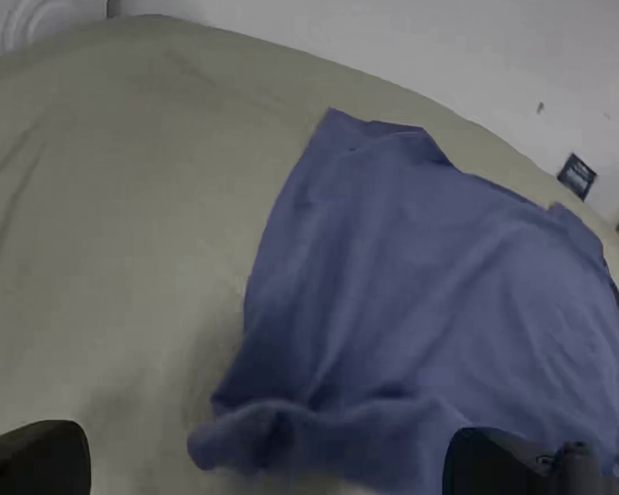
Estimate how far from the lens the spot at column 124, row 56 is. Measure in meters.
0.455 meters or so.
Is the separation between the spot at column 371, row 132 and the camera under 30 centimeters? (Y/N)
N
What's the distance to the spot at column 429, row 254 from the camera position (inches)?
11.4 inches or so.
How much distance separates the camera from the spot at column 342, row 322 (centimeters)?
21.4 centimeters.
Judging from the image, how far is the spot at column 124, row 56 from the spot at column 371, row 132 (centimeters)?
Around 45.0 centimeters.
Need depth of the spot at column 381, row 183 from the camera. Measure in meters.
0.350 meters or so.
